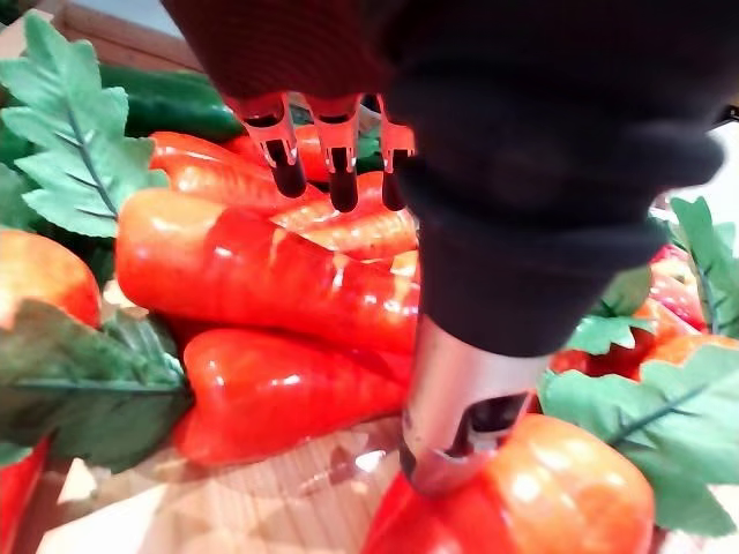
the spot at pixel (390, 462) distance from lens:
0.128 meters.
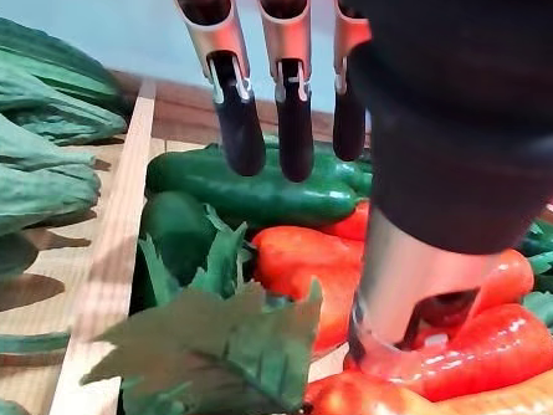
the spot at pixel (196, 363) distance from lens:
0.102 meters.
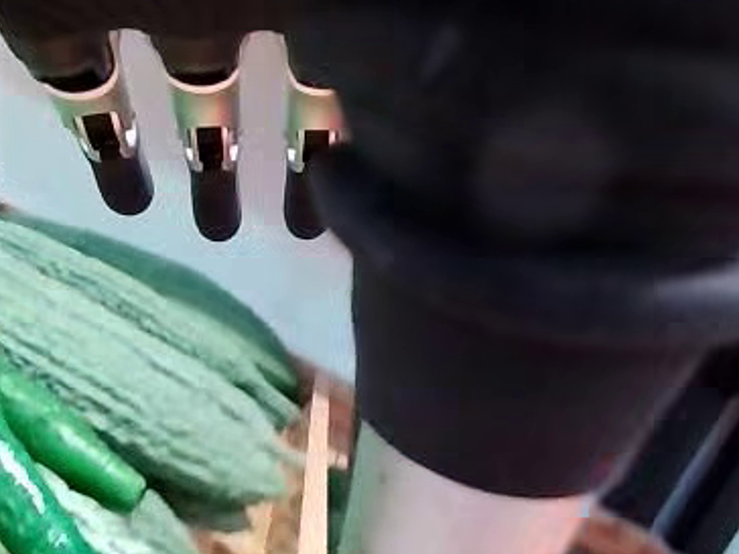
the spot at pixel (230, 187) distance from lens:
0.186 meters.
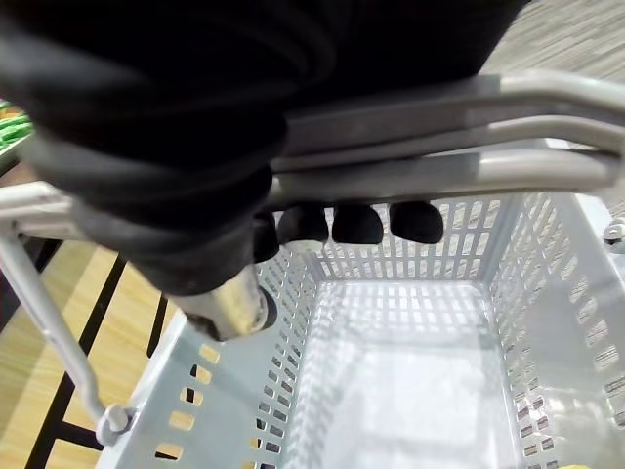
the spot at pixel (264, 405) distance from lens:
0.266 meters.
